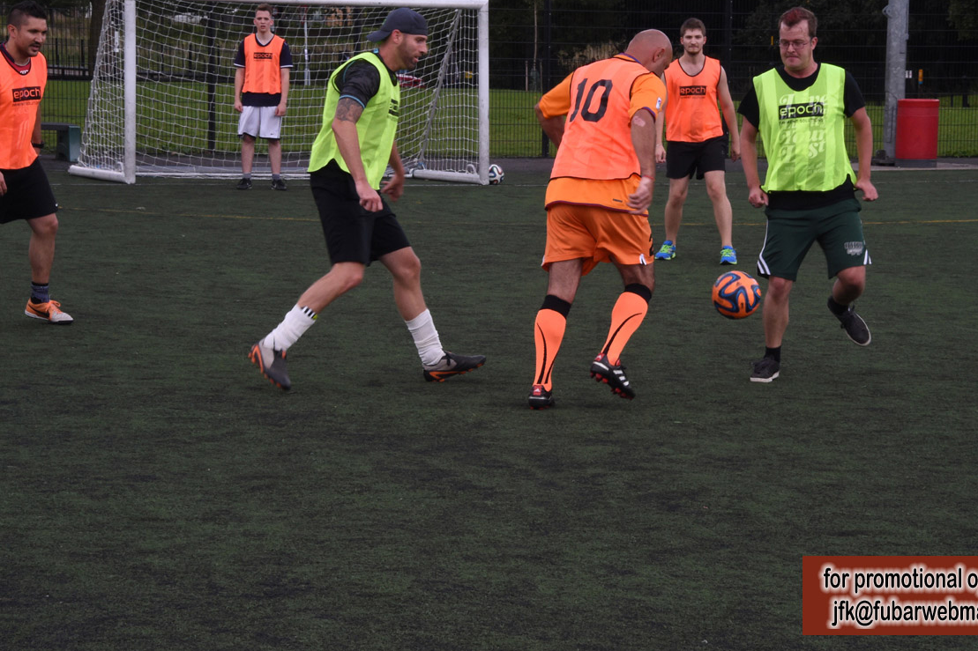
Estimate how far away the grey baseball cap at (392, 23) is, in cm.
1605.0
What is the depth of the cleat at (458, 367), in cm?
1610.0
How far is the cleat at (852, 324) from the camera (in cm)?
1640.0
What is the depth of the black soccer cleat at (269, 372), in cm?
1585.0
